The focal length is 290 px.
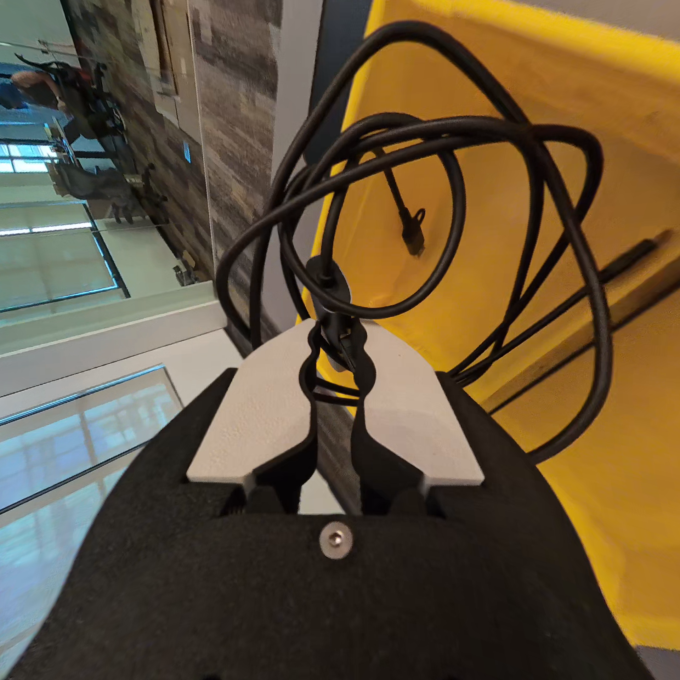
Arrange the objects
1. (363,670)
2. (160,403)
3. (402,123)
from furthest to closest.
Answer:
(160,403)
(402,123)
(363,670)

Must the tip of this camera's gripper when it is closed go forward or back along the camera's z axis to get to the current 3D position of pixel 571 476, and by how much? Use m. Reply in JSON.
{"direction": "forward", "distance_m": 0.066}

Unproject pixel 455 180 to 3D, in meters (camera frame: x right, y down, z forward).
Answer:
(0.041, -0.056, 0.100)

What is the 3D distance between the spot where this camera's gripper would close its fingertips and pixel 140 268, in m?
4.488

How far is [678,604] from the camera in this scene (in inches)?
6.19

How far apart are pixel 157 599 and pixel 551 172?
5.67 inches

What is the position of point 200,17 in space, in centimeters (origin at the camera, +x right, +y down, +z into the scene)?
(-81.0, -187.1, 165.3)

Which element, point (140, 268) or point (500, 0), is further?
point (140, 268)

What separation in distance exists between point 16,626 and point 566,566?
9.608 ft

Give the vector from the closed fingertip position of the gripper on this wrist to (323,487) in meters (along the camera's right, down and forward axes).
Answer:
(-0.137, 1.264, 2.290)

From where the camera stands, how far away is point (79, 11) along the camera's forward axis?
12.227 ft

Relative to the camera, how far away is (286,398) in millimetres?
83

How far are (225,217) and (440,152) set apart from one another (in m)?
2.634

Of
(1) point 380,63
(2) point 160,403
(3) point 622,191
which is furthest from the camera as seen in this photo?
(2) point 160,403

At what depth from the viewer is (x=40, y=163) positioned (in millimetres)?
4626

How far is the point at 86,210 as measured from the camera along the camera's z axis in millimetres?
4368

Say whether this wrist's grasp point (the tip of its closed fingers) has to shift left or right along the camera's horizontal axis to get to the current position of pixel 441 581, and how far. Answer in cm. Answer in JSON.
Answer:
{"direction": "right", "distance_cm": 1.7}

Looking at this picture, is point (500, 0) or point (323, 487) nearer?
point (500, 0)

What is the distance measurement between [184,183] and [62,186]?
10.358ft

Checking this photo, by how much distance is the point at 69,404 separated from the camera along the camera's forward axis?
8.122ft

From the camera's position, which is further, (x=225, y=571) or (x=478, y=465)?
(x=478, y=465)

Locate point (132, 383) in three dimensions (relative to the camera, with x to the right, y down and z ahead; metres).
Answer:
(-1.976, 0.410, 2.718)

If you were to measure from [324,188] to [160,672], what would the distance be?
113 millimetres

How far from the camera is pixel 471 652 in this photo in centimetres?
3.8

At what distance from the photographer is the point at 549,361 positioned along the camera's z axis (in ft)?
0.640

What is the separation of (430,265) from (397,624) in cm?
23.7

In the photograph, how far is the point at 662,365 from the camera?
6.12 inches
